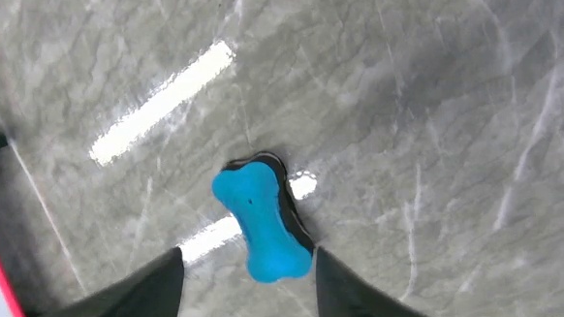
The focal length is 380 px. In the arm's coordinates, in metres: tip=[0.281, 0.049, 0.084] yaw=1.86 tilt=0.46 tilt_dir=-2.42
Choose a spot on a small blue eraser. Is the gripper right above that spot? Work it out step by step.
Small blue eraser: at (250, 186)
Spot straight below the gripper: (274, 200)
Offset right in the image ≈ -0.012 m
Offset up in the image ≈ 0.008 m
Image right, in the arm's axes = (cos(yaw), sin(yaw)) = (cos(1.86), sin(1.86)) = (-0.285, 0.958)
Image up, in the arm's axes = (-sin(yaw), cos(yaw)) = (-0.958, -0.285)
Move = offset right × image right + offset up × image up = -0.012 × (-0.285, 0.958) + 0.008 × (-0.958, -0.285) = (-0.004, -0.014) m
Goal = tip + move = (0.281, 0.049) + (-0.004, -0.014) = (0.277, 0.035) m
Length of the move = √((-0.004)² + (-0.014)²) = 0.015 m
Lined up (within 0.02 m)? 0.015 < 0.02, so yes
